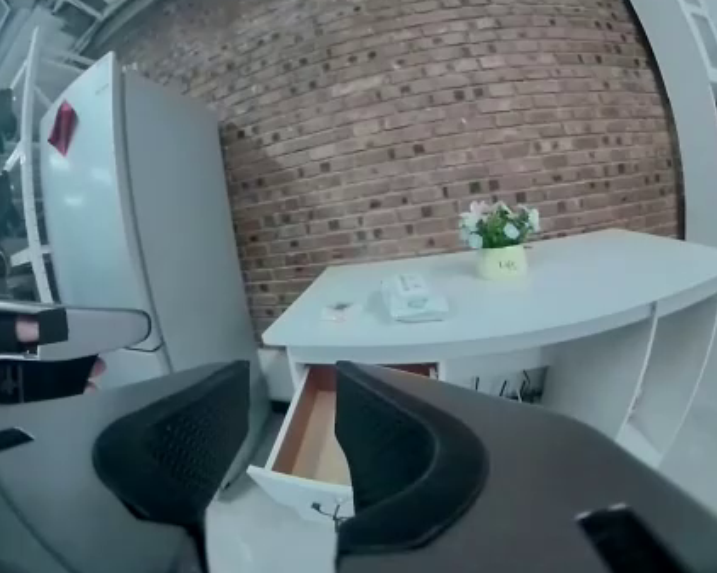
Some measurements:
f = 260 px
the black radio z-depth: not in frame
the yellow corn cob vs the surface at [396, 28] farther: no yellow corn cob visible
the open drawer distance to camera: 562 millimeters
est. distance the surface at [391, 102] to the surface at [175, 26]: 1252 millimeters
the surface at [323, 346] to the surface at [133, 119] dist: 751 millimeters
